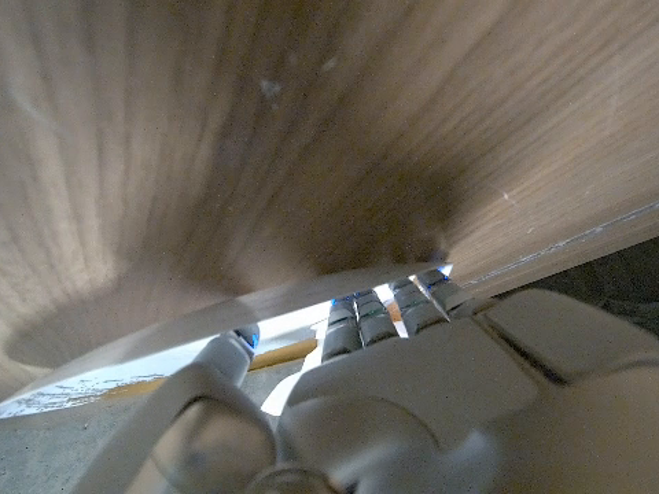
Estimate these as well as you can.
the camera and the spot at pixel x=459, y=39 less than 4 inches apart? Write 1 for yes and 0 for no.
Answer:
1
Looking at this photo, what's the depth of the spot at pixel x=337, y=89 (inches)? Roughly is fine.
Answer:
Around 2 inches
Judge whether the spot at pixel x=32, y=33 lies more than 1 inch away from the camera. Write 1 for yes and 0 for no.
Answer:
1
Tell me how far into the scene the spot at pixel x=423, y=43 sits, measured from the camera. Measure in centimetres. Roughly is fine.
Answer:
Around 5 centimetres
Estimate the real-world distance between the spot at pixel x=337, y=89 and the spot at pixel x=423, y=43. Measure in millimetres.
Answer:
Around 15 millimetres
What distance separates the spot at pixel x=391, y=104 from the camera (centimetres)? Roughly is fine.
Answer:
Around 6 centimetres
